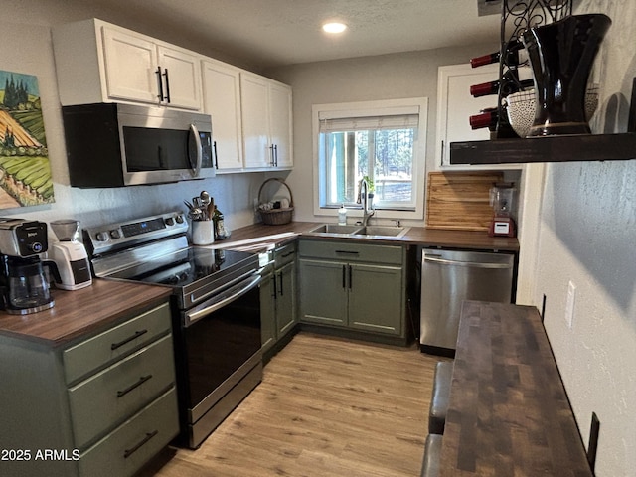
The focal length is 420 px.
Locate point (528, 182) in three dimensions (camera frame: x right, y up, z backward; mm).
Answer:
(1207, 323, -2406)

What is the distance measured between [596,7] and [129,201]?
2.44m

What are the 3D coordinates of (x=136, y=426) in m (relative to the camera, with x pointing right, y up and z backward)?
(-0.83, -0.86, -1.91)

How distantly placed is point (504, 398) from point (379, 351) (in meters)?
2.11

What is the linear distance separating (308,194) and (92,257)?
7.09ft

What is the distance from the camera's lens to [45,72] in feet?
6.82

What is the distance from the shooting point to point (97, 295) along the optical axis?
1968 mm

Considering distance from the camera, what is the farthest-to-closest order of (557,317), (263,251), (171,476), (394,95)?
(394,95) → (263,251) → (171,476) → (557,317)

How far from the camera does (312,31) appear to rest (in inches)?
111

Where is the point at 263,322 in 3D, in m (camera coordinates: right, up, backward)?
(-0.39, -0.60, -3.01)

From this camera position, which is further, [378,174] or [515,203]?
[378,174]

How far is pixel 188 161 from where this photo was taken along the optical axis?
2.49m

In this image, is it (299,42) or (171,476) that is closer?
(171,476)

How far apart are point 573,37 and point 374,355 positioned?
9.13 feet

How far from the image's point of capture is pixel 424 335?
320 centimetres

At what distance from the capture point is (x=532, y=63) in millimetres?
857

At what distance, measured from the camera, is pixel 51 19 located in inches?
82.1

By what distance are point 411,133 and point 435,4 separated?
4.35ft

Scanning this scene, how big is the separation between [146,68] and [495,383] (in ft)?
7.25

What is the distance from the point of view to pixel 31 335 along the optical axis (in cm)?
154

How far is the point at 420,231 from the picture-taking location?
3.48 m

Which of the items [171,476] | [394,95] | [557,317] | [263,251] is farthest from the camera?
[394,95]
